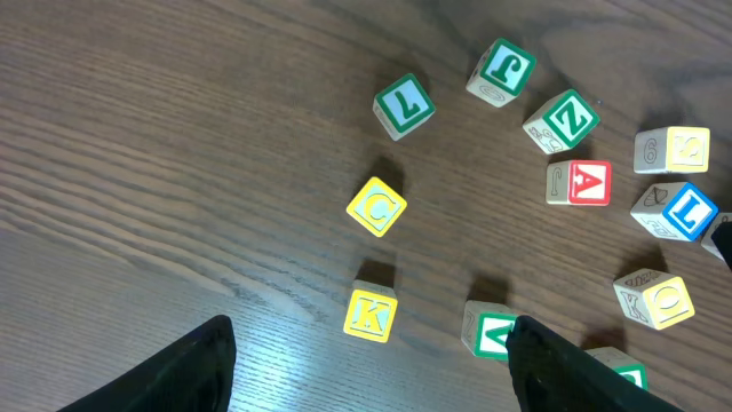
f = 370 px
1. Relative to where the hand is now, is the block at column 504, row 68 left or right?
right
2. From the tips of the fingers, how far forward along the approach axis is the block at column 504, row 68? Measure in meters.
0.191
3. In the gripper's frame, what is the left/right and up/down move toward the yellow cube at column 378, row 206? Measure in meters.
right: 0.006 and down: 0.035
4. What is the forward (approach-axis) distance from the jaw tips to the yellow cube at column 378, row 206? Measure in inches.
5.8
